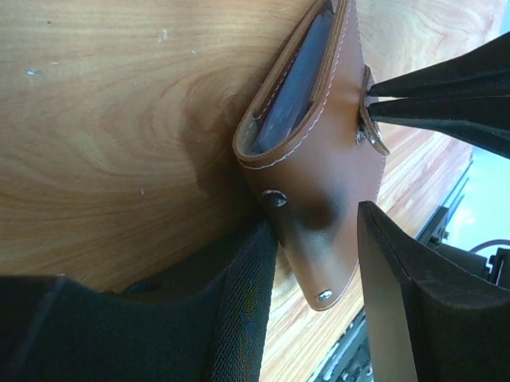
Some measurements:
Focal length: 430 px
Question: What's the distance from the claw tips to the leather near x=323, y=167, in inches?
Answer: about 1.2in

